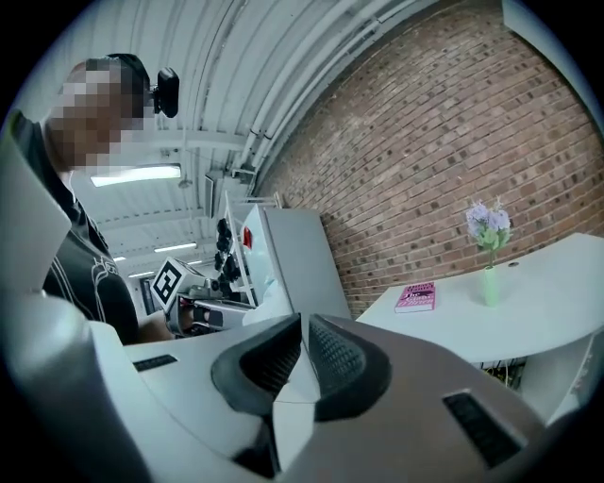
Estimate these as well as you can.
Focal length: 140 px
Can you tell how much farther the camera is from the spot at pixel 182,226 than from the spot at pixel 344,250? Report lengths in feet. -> ~5.9ft
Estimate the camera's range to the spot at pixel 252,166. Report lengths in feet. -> ~6.1ft
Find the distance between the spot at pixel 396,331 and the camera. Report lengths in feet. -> ~1.4ft
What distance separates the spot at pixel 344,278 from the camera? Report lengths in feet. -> ~4.0ft
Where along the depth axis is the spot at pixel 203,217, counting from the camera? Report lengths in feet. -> ~9.2ft
